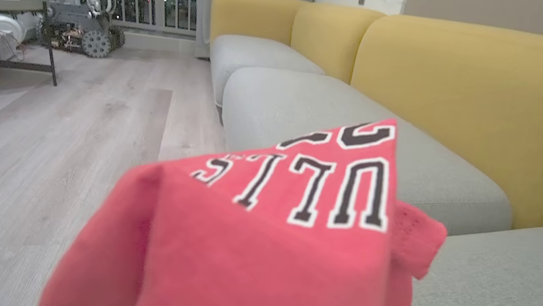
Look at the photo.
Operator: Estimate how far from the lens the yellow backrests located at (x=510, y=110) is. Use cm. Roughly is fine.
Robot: The yellow backrests located at (x=510, y=110) sits about 73 centimetres away.
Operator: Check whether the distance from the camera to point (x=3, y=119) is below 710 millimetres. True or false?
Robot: false
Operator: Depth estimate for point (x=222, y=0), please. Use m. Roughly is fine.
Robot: The camera is 2.51 metres from point (x=222, y=0).
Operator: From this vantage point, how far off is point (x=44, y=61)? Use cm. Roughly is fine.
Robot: Estimated at 241 centimetres.
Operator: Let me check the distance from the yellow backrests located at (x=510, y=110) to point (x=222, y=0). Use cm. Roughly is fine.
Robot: It comes to 226 centimetres.
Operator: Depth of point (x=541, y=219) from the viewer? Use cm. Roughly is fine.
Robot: Looks like 66 centimetres.
